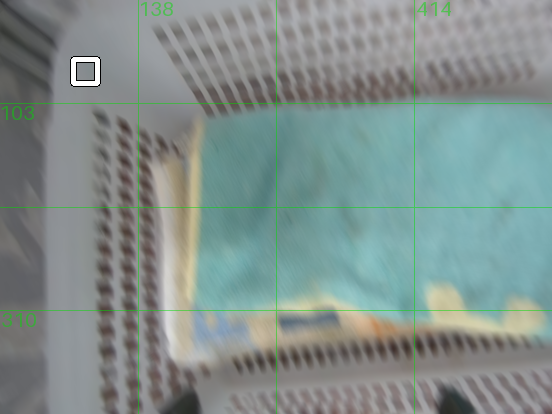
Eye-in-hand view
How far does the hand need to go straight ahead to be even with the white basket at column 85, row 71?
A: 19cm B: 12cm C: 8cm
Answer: B
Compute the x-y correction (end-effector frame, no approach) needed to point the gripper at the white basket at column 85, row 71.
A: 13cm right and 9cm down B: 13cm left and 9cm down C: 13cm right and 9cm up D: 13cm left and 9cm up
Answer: D
